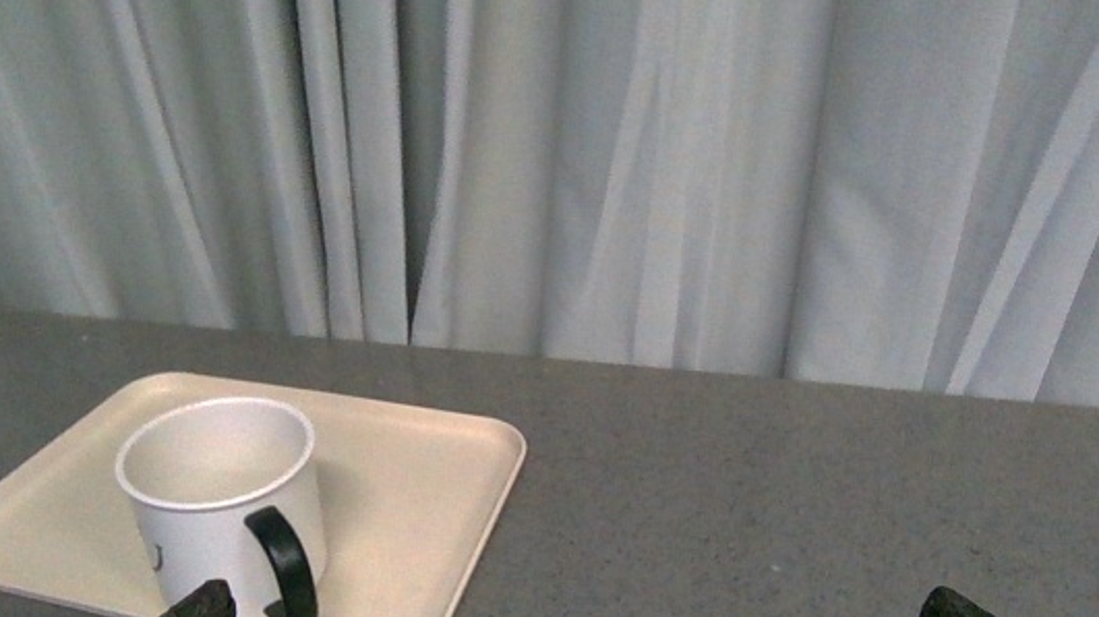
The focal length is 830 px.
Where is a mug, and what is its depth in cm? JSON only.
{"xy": [216, 475], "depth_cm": 44.8}
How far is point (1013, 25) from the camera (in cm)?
45.0
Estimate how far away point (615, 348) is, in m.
0.651
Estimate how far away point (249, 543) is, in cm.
38.6
